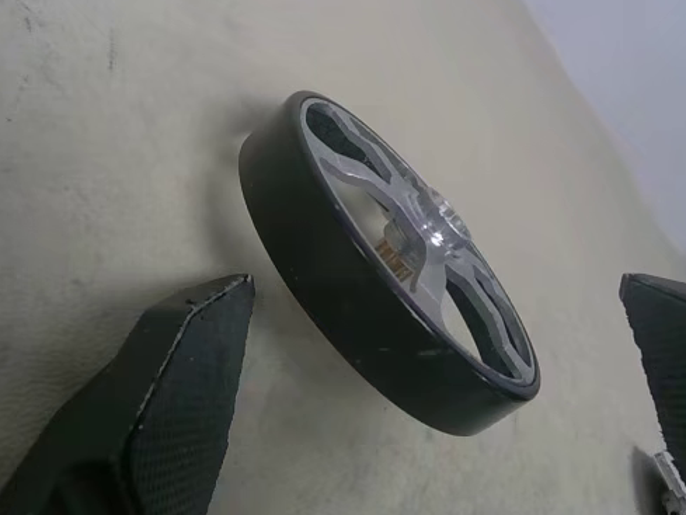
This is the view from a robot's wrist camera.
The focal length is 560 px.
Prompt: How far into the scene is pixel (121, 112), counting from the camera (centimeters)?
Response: I'd say 11.2 cm.

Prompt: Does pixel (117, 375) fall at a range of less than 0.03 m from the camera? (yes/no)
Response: no

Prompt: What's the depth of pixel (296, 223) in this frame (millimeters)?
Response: Looks like 95 mm.

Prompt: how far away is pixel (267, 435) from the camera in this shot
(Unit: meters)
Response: Maybe 0.103 m.

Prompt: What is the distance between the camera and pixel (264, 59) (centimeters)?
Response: Its depth is about 15.8 cm.

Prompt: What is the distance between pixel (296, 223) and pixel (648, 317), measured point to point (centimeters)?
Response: About 6.2 cm.

